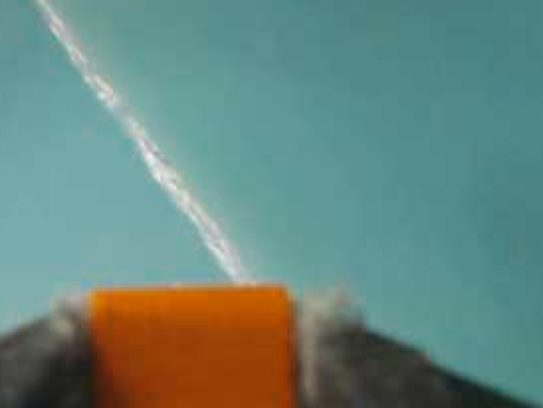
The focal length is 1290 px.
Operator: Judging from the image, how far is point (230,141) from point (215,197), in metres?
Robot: approx. 0.015 metres
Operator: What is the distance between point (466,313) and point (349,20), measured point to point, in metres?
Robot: approx. 0.082 metres
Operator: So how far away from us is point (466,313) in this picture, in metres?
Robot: approx. 0.327 metres
